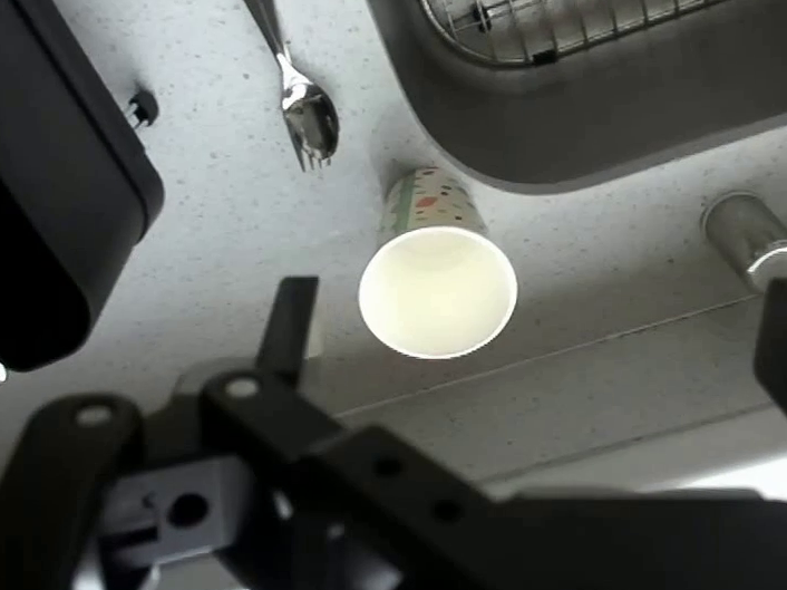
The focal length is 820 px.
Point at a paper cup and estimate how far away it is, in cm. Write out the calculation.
Location: (437, 280)
Edge pixels: (361, 311), (486, 235)
Span in pixels = sqrt((486 - 361)^2 + (311 - 235)^2) = 146 px
True span: about 8.3 cm
Depth = focal length * true span / span in pixels = 820 * 8.3 / 146 = 46.6 cm
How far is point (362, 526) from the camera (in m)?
0.085
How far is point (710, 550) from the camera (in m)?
0.089
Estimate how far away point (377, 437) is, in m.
0.098
